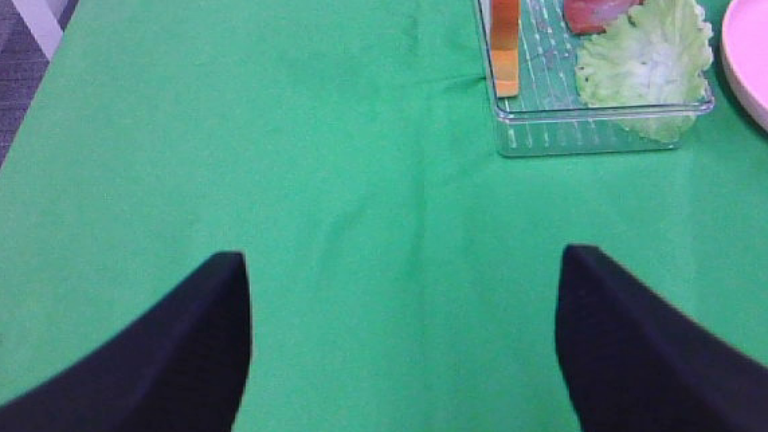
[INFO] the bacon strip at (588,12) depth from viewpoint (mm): 524
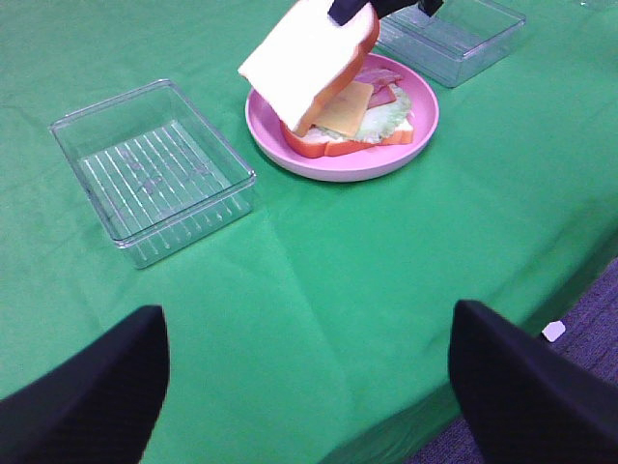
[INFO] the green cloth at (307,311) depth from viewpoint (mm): 396
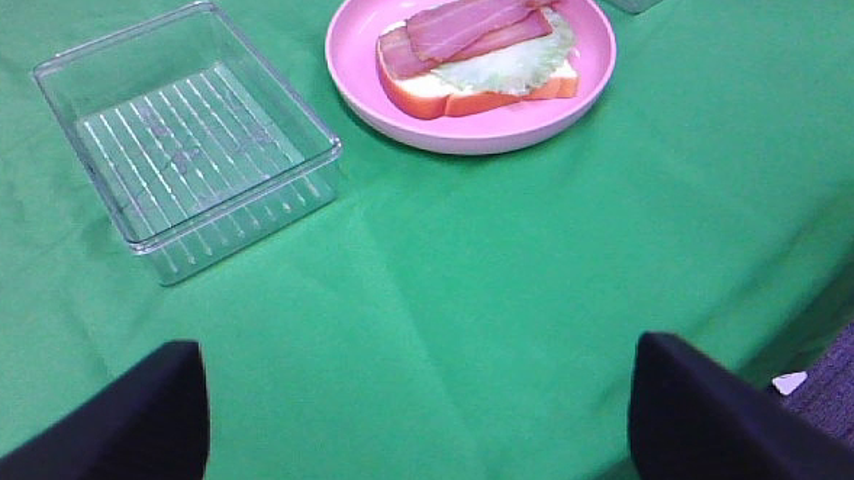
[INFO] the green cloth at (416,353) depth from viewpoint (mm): 395
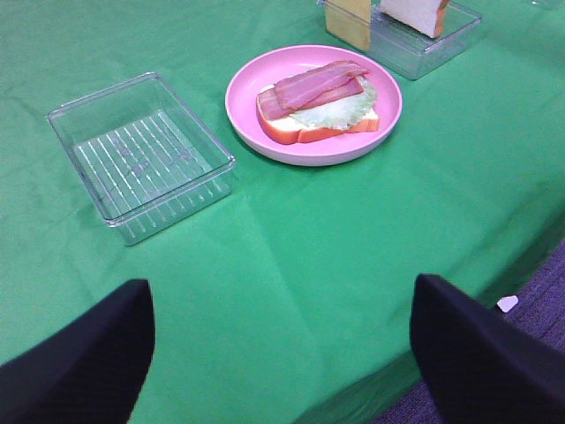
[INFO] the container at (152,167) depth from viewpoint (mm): 494
